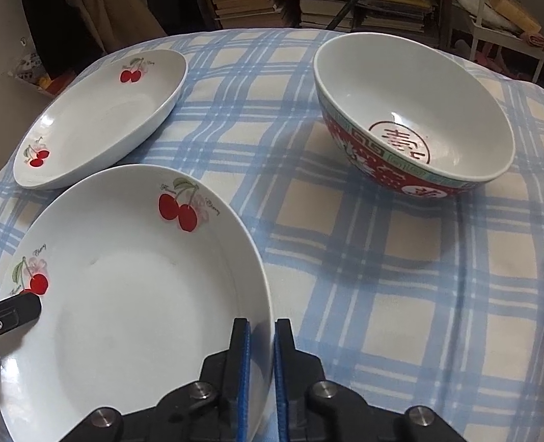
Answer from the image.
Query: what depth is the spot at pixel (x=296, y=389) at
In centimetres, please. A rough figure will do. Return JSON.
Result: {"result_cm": 8}
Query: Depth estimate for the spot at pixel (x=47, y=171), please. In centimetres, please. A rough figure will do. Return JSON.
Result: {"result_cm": 24}
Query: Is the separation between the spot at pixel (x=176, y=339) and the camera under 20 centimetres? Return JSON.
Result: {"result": true}
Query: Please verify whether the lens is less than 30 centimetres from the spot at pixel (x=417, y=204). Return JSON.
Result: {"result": true}
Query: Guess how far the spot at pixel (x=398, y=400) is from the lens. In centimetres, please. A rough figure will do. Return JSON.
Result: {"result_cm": 11}
